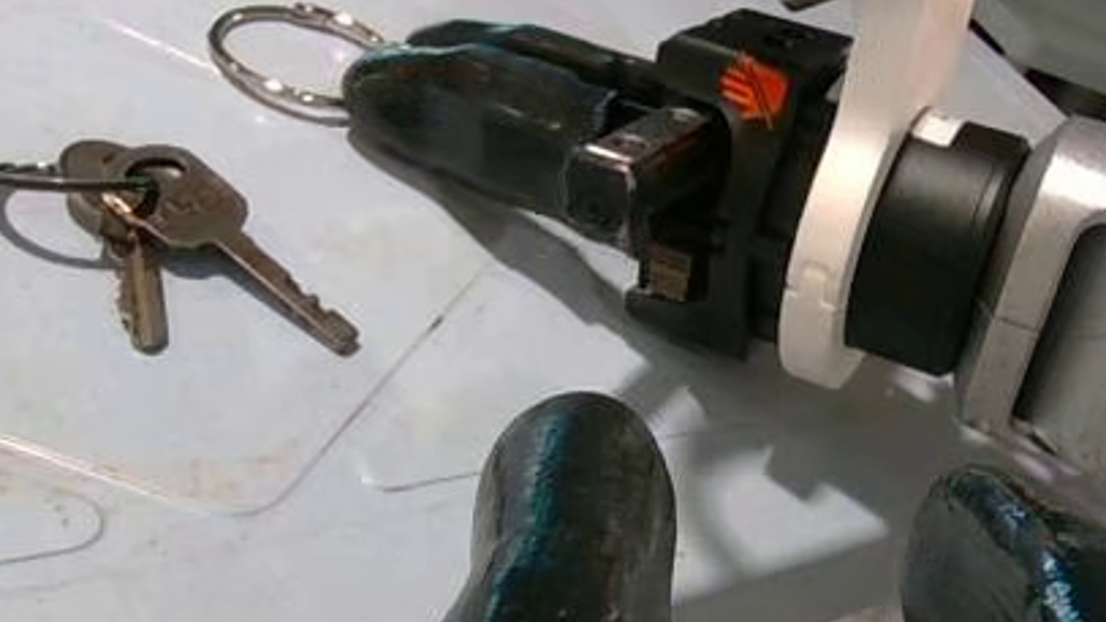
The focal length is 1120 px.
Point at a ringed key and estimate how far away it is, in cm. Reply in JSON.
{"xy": [199, 213], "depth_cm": 19.1}
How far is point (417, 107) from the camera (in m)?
0.220
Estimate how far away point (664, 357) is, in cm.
22.8
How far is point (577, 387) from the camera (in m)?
0.212
